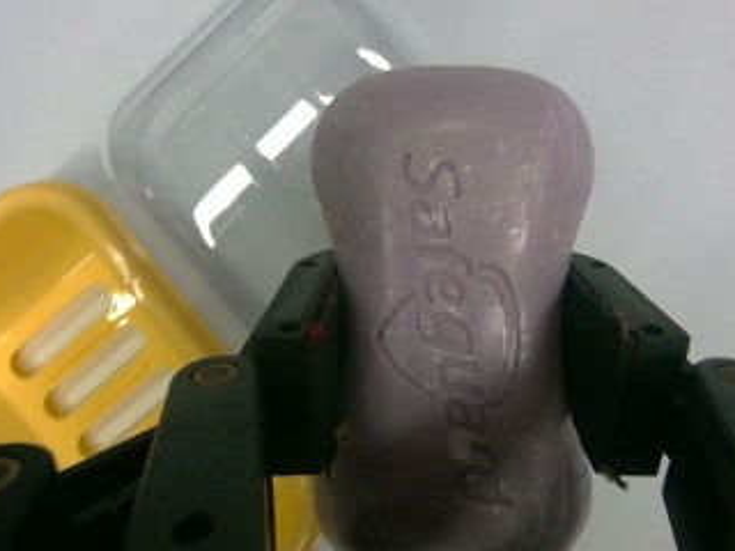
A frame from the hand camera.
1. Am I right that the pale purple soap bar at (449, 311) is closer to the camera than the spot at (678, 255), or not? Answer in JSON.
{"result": true}
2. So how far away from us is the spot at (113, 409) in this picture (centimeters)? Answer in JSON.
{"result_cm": 16.8}
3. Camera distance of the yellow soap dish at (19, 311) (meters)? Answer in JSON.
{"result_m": 0.168}
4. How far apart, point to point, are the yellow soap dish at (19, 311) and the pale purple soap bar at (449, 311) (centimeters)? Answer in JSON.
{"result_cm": 15.8}
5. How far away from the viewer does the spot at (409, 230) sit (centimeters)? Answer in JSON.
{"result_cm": 6.8}
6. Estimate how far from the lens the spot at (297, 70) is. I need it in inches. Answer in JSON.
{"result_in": 6.4}
